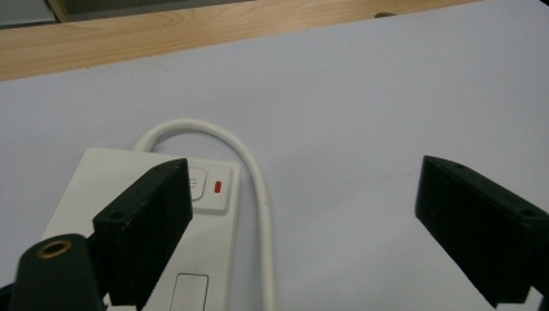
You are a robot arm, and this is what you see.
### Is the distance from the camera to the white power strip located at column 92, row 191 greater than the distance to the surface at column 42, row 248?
Yes.

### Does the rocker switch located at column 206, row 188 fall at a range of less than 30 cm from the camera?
Yes.

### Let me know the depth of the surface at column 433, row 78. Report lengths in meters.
0.274

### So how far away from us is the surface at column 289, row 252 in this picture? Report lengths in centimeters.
16.3

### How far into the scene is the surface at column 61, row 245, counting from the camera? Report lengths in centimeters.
6.1

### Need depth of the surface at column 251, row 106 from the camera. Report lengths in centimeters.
21.9

